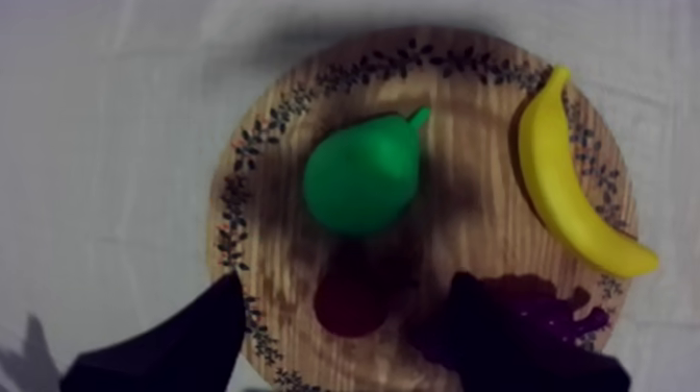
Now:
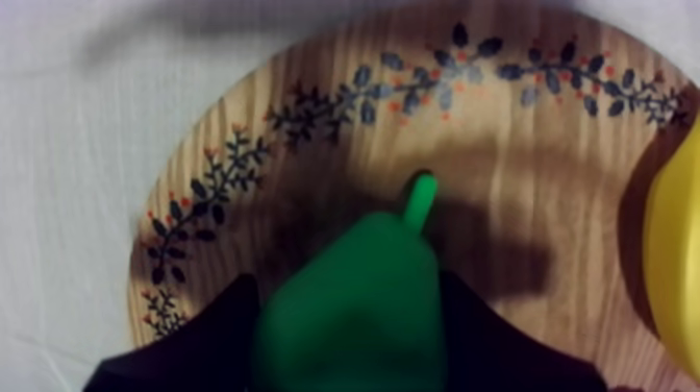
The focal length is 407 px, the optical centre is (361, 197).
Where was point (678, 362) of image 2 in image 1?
[556, 235]
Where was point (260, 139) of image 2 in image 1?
[311, 89]
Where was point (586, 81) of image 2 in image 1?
[480, 66]
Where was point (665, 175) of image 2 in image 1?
[526, 112]
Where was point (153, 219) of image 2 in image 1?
[243, 130]
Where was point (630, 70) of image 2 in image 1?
[507, 60]
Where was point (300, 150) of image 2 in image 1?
[331, 95]
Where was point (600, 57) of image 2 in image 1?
[488, 54]
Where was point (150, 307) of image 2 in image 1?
[227, 187]
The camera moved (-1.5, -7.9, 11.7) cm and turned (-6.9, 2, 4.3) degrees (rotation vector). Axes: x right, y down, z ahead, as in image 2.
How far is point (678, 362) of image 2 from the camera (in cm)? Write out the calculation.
Same point in image 1: (556, 235)
Lens distortion: too large to triangulate
Depth by eye ≈ 11.5 cm
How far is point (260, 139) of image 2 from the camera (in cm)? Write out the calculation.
Same point in image 1: (311, 89)
Lens distortion: small
Without the rotation = (311, 89) rotated by (6.9, -2, -4.3) degrees = (284, 39)
Parallax in y = 39 - 139 = -100 px
Pixels from centre = 39 - 197 = -158 px
Depth = (focal length · move down - pixels from centre · move ahead) / parallax = (407 · (-7.9) - (-158) · 11.7) / (-100) = (-3215.3 - (-1848.6)) / (-100) = -1366.7 / (-100) = 13.7 cm
